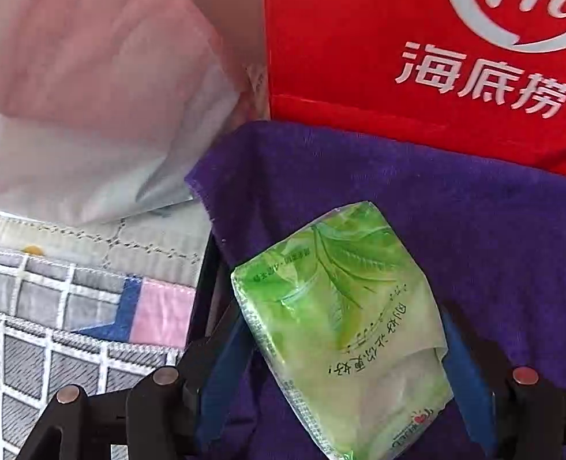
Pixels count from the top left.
Input: Compare the depth of the spot at pixel (326, 304) and the spot at pixel (521, 139). Which is farther?
Output: It's the spot at pixel (521, 139).
Input: Let me know the depth of the spot at pixel (272, 287).
Output: The camera is 4.0 in from the spot at pixel (272, 287).
Input: Work out how far the spot at pixel (220, 373) is from the camera's viewpoint.
Output: It's 3.3 in away.
Input: Tell me how far into the scene the spot at pixel (406, 333) sits, measured from the camera.
Output: Depth: 3.9 in.
Input: does the spot at pixel (296, 307) exceed 5 in in distance from the camera
Yes or no?
Output: No.
